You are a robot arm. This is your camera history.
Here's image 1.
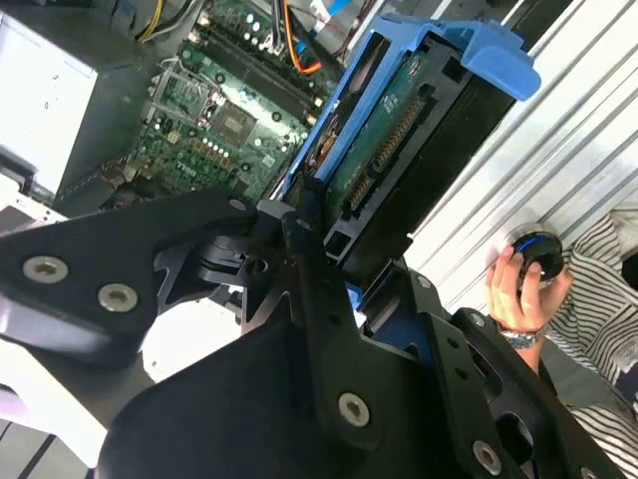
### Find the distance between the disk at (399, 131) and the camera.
0.12 m from the camera.

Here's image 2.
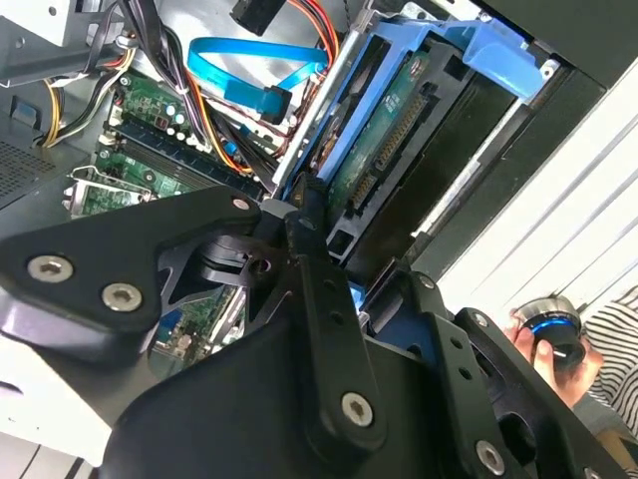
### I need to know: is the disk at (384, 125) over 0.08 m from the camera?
yes

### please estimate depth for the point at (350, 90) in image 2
That's 0.18 m.

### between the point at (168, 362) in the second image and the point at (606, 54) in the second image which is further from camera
The point at (168, 362) in the second image, I'd say.

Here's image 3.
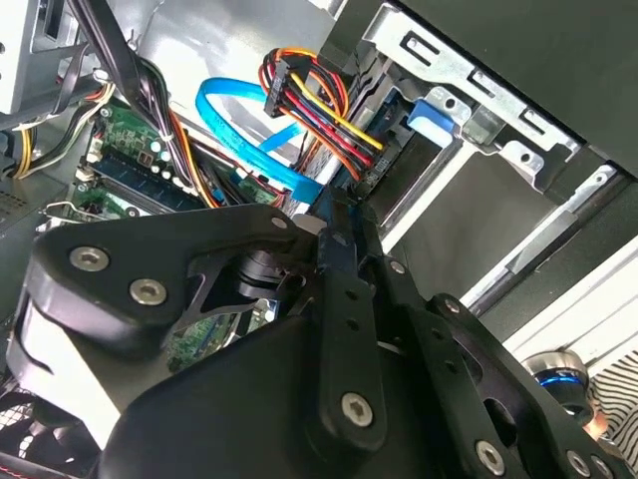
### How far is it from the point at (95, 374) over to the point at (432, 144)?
approx 0.13 m

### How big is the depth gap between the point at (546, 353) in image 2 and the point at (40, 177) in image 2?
The point at (546, 353) in image 2 sits 0.09 m further back.

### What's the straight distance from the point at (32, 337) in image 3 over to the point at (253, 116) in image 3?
Estimated: 0.26 m.

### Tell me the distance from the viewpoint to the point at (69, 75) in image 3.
The point at (69, 75) in image 3 sits about 0.22 m away.

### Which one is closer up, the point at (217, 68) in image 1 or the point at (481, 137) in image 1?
Closer: the point at (481, 137) in image 1

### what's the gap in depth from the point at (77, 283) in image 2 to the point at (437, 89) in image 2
0.05 m behind.

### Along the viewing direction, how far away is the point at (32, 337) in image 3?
About 0.07 m from the camera.

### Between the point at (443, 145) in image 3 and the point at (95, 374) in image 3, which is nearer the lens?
The point at (95, 374) in image 3.

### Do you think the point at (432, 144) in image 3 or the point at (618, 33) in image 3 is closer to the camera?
Looks like the point at (618, 33) in image 3.

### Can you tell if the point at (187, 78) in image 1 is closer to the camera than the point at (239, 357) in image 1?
no

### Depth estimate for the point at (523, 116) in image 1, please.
The depth is 0.46 m.

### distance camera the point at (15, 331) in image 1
It's 0.06 m away.

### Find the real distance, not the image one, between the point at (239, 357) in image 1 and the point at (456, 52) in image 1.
I get 0.10 m.

